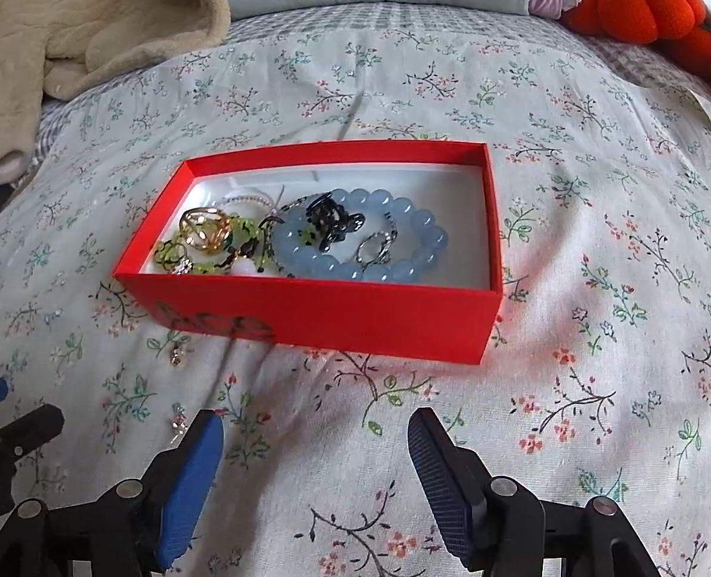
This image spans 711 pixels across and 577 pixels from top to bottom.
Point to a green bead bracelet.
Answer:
(201, 259)

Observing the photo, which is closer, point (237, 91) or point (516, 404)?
point (516, 404)

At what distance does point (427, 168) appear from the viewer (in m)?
0.18

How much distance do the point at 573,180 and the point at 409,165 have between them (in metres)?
0.14

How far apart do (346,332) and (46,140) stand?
2.492 feet

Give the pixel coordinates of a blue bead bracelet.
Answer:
(410, 254)

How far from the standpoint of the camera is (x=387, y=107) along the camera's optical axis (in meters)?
0.32

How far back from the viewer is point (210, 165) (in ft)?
0.67

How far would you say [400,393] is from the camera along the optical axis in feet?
0.51

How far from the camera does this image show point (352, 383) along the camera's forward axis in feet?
0.52

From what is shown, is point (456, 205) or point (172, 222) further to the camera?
point (172, 222)

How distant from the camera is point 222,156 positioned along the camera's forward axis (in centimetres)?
20.0

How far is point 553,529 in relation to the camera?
2.38 inches

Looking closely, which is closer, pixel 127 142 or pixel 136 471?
pixel 136 471

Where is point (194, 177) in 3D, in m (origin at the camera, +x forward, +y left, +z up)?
(0.213, 0.100, 0.073)

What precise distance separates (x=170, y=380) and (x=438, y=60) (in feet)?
1.27

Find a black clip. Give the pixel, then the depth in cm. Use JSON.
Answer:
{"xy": [332, 215], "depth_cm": 15.8}

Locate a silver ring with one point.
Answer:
(374, 247)

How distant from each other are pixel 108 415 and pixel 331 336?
0.457 feet

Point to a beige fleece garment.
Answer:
(75,21)

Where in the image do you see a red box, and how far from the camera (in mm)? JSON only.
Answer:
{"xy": [345, 313], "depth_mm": 145}

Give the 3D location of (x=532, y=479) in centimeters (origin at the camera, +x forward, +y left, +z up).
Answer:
(12.9, -7.8, -7.8)

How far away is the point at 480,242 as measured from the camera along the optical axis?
0.15 m
